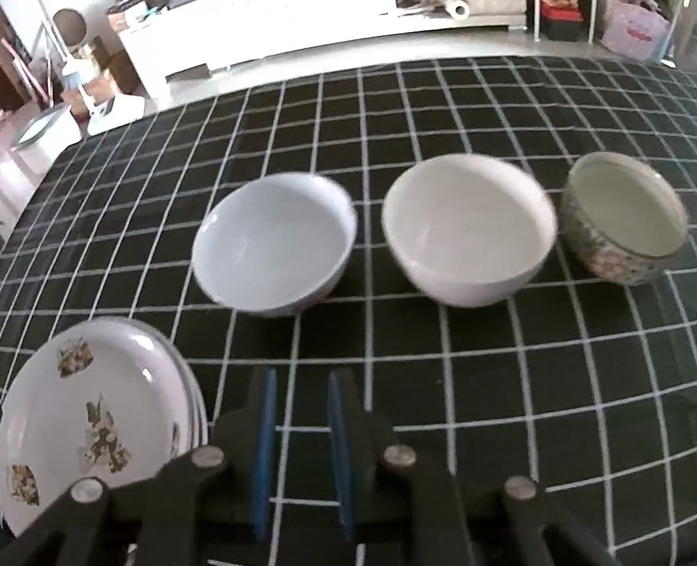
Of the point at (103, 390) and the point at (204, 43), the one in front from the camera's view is the point at (103, 390).
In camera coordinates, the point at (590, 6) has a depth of 1181 mm.
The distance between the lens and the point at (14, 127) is 1960 mm.
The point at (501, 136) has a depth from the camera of 365 mm.
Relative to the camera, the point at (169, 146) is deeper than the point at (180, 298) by 141 mm.
